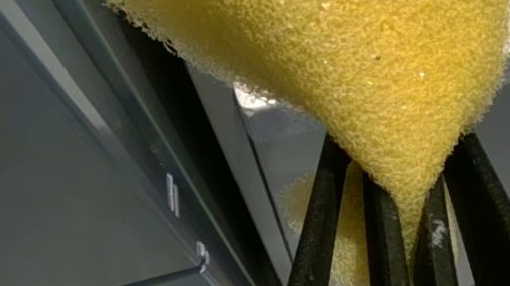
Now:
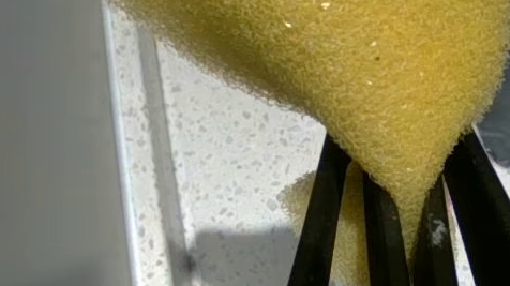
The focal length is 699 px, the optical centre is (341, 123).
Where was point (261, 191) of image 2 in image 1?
out of view
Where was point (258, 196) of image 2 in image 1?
out of view
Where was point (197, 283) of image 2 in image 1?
out of view
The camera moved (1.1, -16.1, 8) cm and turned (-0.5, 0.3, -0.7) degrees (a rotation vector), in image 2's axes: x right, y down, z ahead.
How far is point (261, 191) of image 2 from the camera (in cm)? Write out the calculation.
Same point in image 1: out of view, so can't triangulate
Depth by eye ≈ 37.1 cm
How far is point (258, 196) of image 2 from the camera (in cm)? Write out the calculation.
Same point in image 1: out of view, so can't triangulate
Depth by eye ≈ 37.0 cm
